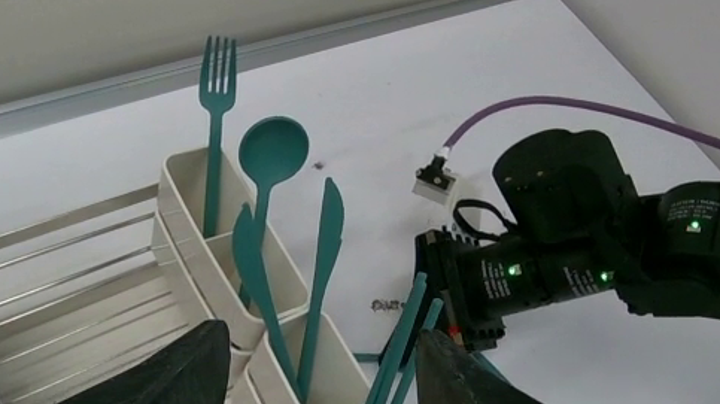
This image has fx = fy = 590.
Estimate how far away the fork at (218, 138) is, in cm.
38.0
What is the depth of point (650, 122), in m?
0.791
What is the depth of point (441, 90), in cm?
72.5
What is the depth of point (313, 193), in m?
0.604
